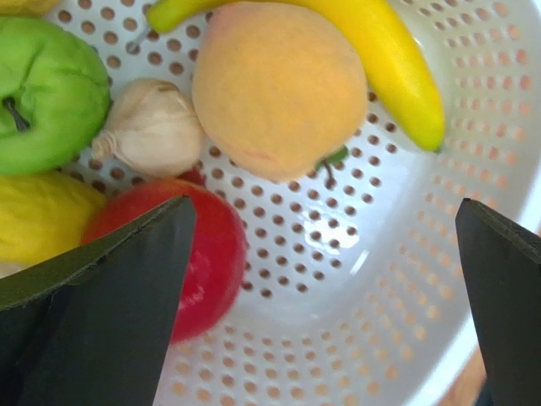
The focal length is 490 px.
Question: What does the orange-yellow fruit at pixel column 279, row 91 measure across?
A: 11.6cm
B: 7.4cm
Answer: B

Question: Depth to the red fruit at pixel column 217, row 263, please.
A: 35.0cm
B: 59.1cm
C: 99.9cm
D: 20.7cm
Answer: D

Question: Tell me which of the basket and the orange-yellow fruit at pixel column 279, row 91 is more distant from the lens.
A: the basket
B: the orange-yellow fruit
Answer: A

